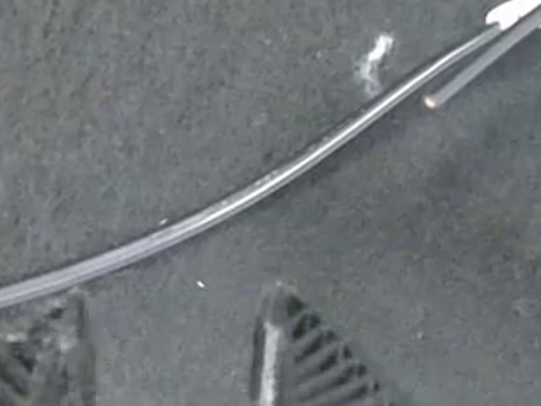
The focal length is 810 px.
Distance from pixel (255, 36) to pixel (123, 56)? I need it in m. 0.029
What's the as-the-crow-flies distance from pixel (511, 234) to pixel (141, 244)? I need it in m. 0.085
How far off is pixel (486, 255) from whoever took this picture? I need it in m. 0.196
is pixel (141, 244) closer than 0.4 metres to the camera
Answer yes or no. Yes
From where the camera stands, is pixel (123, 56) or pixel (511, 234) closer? pixel (123, 56)
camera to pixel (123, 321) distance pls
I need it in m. 0.178
